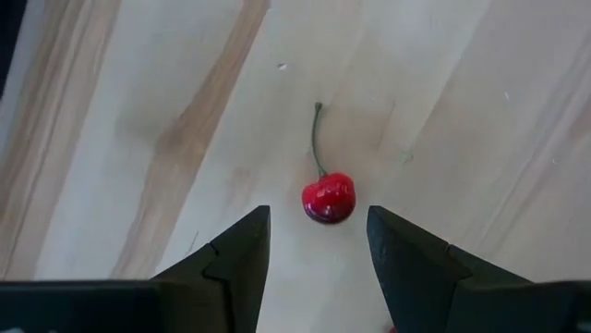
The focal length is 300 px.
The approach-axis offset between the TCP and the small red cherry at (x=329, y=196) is 2.6 cm.
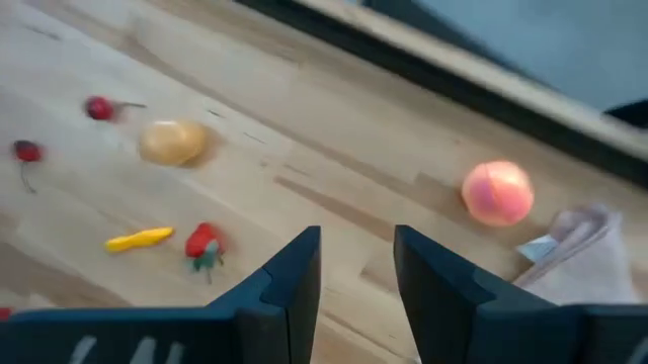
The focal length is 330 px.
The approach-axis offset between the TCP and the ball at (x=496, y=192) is 14.0 cm.
